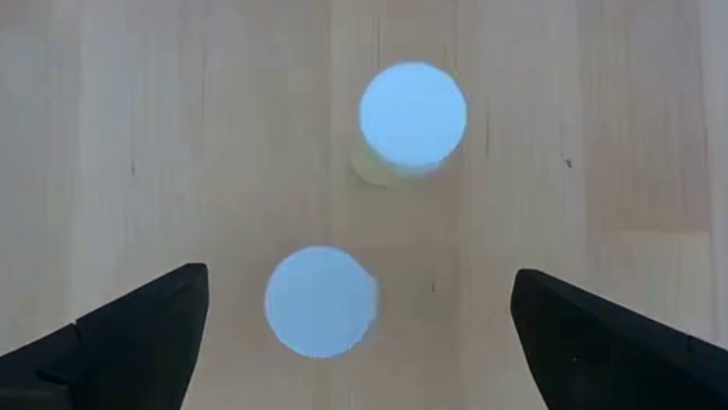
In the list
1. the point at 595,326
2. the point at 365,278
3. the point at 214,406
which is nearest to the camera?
the point at 595,326

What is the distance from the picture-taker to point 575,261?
0.626 feet

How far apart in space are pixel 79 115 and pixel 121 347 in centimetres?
14.0

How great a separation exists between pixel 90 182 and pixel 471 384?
15.6 centimetres

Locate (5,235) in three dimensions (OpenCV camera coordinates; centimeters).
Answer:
(-13.0, 1.1, 17.0)

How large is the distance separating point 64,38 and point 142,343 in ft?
0.51

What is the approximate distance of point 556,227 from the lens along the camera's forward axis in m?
0.19

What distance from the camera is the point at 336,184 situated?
0.603 ft

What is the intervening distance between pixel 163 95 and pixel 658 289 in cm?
19.5

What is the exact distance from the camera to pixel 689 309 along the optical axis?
7.63 inches

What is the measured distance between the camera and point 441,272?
185mm

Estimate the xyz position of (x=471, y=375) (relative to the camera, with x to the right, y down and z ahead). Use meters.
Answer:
(0.038, 0.061, 0.184)

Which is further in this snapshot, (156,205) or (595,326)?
(156,205)

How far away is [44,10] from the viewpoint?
0.578 feet

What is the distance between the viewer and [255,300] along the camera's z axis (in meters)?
0.18

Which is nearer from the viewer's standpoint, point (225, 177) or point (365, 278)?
point (365, 278)

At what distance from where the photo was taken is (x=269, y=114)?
7.20 inches

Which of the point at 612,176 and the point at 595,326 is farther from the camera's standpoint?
the point at 612,176

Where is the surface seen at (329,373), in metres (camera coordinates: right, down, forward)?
(-0.013, 0.060, 0.179)

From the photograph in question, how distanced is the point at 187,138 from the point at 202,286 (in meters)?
0.09

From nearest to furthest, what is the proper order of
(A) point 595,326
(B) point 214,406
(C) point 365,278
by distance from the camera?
1. (A) point 595,326
2. (C) point 365,278
3. (B) point 214,406

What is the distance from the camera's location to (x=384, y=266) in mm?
184

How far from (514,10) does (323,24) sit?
0.07 meters
